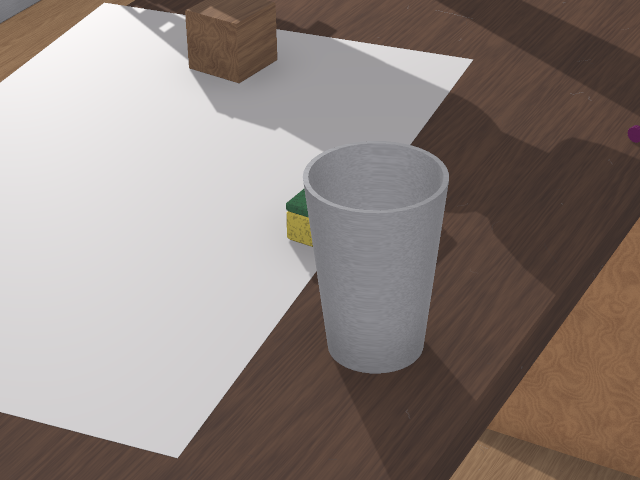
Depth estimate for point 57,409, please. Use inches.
The camera is 33.7 inches from point 57,409.
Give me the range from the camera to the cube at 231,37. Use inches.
46.6 inches or so.
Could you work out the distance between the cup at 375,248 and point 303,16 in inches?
roughly 20.7 inches
